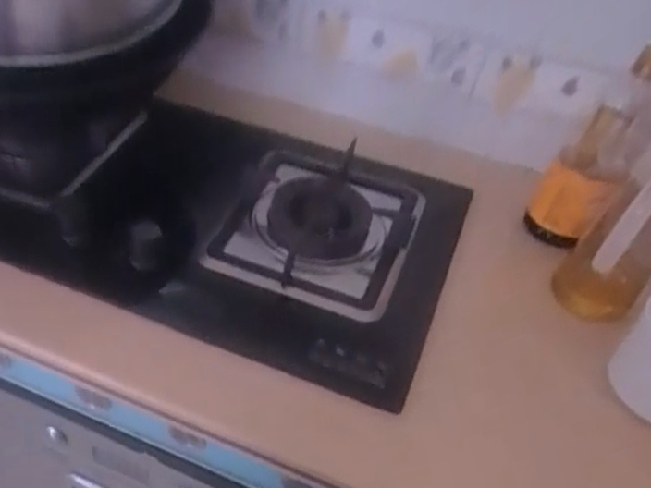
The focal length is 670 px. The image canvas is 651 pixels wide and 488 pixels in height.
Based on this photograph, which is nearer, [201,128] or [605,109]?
[605,109]

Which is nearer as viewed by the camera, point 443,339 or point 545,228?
point 443,339

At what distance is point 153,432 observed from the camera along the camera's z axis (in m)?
0.670

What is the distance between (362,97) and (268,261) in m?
0.372

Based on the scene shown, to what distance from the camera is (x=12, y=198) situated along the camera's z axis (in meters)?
0.764

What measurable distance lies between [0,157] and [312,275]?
416 millimetres

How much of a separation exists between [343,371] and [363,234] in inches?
7.06

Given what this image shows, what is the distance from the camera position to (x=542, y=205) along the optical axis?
871 millimetres

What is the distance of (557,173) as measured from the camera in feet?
2.813

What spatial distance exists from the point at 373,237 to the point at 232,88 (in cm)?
35.2

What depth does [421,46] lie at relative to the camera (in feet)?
3.199

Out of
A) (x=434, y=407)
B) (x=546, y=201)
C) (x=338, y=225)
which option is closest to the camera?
(x=434, y=407)

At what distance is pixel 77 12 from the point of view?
2.506ft

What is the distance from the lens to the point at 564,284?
31.93 inches

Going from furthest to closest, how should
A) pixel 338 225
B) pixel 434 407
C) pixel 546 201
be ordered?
1. pixel 546 201
2. pixel 338 225
3. pixel 434 407

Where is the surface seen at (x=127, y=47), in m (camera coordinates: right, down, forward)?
(-0.222, -0.215, 0.754)

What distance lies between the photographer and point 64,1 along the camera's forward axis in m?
0.747

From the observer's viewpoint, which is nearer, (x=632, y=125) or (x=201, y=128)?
(x=632, y=125)

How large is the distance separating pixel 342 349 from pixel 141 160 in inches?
15.95

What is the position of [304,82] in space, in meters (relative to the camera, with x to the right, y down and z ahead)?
(-0.038, -0.223, 1.015)

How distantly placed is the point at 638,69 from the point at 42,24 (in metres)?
0.626

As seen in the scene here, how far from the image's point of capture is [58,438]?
0.722 metres

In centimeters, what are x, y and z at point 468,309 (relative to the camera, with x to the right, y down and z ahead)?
(14.8, 7.4, 77.1)
